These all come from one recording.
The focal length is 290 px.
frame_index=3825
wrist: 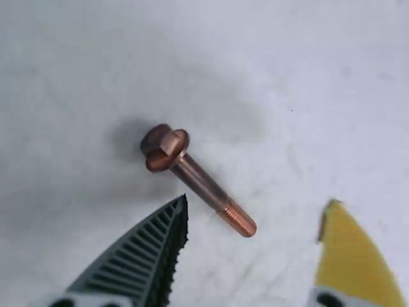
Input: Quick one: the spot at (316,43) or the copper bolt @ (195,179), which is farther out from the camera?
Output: spot at (316,43)
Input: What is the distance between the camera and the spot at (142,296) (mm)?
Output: 82
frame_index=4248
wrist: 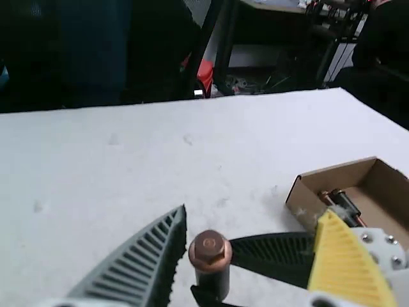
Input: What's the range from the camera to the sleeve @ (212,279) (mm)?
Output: 139
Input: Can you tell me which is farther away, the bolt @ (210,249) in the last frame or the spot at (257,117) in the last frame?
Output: spot at (257,117) in the last frame
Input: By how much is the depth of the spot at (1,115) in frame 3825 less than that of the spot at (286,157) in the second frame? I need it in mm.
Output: 367
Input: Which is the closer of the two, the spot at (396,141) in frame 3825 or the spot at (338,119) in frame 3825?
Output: spot at (338,119) in frame 3825
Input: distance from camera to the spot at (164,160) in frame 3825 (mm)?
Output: 121
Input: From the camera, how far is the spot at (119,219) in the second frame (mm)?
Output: 323
